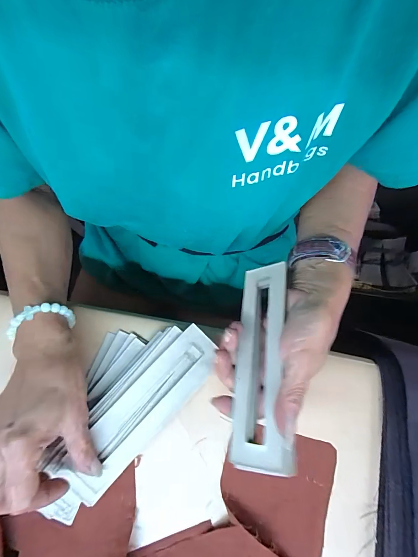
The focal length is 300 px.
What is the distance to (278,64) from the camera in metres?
0.15

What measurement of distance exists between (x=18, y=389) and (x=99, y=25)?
23.7 centimetres

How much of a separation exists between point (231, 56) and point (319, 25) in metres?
0.04

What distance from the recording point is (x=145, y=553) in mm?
251

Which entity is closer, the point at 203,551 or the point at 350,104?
the point at 350,104

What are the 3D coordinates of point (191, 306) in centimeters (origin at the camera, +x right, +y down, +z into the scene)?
(-2.5, 4.0, 42.5)

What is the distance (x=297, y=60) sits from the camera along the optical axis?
0.15 m

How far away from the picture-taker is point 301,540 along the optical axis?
0.812 feet

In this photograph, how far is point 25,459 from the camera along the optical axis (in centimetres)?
19.9

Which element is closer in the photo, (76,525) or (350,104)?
(350,104)

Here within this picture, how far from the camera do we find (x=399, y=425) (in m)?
0.26

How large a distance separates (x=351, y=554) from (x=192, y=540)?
0.13m

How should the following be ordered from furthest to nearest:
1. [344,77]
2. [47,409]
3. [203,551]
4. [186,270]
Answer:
[186,270] > [203,551] > [47,409] > [344,77]

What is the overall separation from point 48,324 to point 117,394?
0.281 feet

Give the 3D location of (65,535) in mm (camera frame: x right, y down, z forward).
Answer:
(-119, 213, 246)

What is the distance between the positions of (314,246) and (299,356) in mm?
100

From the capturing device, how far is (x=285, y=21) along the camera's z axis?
0.445 feet

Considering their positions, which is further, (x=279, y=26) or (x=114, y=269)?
(x=114, y=269)

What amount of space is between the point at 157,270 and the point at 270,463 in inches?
10.52

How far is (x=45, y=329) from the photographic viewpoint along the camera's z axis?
9.59 inches

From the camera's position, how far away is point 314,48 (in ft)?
0.48

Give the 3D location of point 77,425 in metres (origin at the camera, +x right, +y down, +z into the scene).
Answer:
(-0.103, 0.114, 0.232)

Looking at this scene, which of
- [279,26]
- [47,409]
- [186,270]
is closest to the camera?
[279,26]
